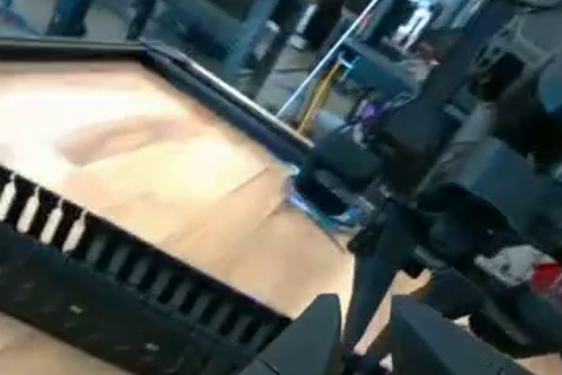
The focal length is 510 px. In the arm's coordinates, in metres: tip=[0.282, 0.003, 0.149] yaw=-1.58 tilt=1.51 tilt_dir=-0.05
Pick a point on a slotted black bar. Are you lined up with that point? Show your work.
Slotted black bar: pixel (107, 293)
Going straight down, the gripper lands: below the image
Error right in the image ≈ -0.060 m
Error up in the image ≈ 0.131 m
Image right, in the arm's axes = (cos(yaw), sin(yaw)) = (cos(-1.58), sin(-1.58)) = (-0.009, -1.000)
Image up, in the arm's axes = (-sin(yaw), cos(yaw)) = (1.000, -0.009)
Move = error right * image right + error up * image up = -0.060 * (-0.009, -1.000) + 0.131 * (1.000, -0.009) = (0.132, 0.059) m
Target = tip + move = (0.282, 0.003) + (0.132, 0.059) = (0.414, 0.062) m
Distance to move = sqrt(0.132^2 + 0.059^2) = 0.145 m
Lined up (within 0.02 m)? 0.145 >= 0.02, so no
